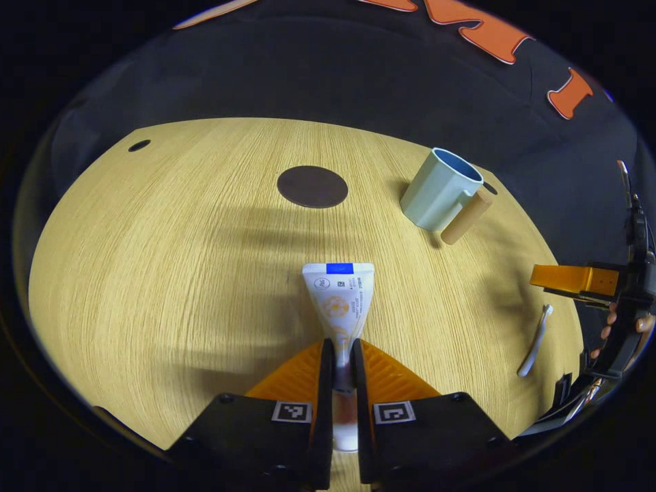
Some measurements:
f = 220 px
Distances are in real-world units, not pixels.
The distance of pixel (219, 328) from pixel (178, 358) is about 5 centimetres.
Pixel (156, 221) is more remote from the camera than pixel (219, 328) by 5 centimetres.
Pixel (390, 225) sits 28 centimetres from the camera.
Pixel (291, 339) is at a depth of 17 centimetres.
